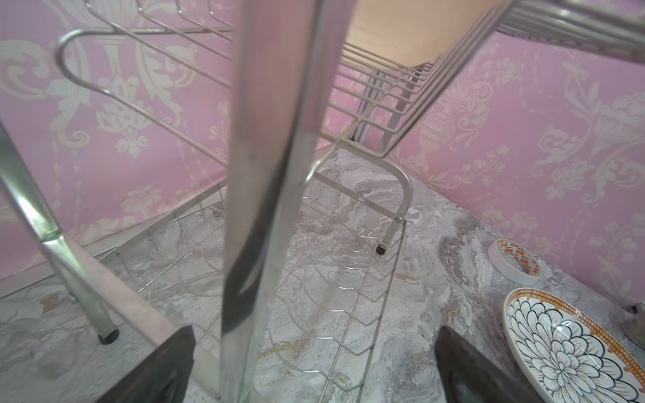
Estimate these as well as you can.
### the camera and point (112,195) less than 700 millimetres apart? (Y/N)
Y

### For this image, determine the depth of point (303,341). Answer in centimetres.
30.5 centimetres

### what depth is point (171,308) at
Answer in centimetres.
28.9 centimetres

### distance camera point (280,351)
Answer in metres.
0.290 metres

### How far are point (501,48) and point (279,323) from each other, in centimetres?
66.2 centimetres

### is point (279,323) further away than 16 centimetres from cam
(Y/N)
Y

